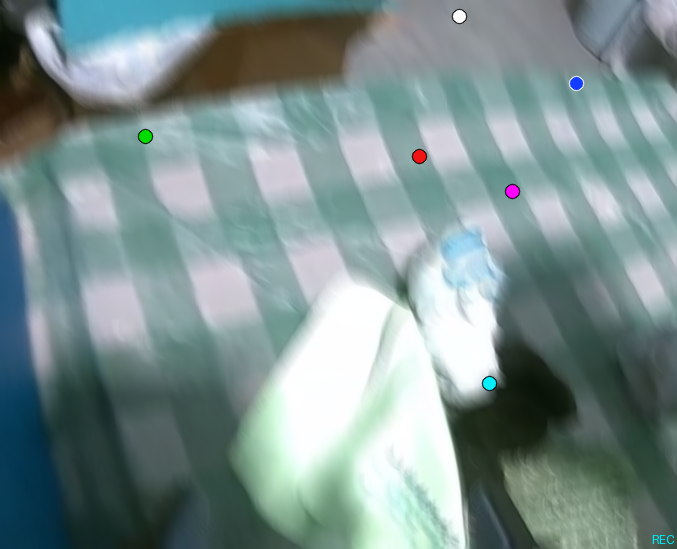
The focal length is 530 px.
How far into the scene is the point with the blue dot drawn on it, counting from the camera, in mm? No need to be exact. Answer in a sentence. The camera's distance to the point with the blue dot drawn on it comes out to 409 millimeters.
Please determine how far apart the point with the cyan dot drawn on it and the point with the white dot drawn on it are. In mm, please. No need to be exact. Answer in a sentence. A string stretched from the point with the cyan dot drawn on it to the point with the white dot drawn on it would measure 1127 millimeters.
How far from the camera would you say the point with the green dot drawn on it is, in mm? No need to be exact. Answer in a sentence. From where the picture was taken, the point with the green dot drawn on it is about 291 millimeters away.
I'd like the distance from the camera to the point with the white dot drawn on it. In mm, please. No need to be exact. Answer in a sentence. The point with the white dot drawn on it sits 1126 millimeters from the camera.
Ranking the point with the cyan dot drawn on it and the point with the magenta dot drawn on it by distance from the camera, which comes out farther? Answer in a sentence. Of the point with the cyan dot drawn on it and the point with the magenta dot drawn on it, the one sitting further away is the point with the magenta dot drawn on it.
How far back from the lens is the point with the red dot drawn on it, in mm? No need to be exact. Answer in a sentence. The point with the red dot drawn on it has a depth from the camera of 342 millimeters.
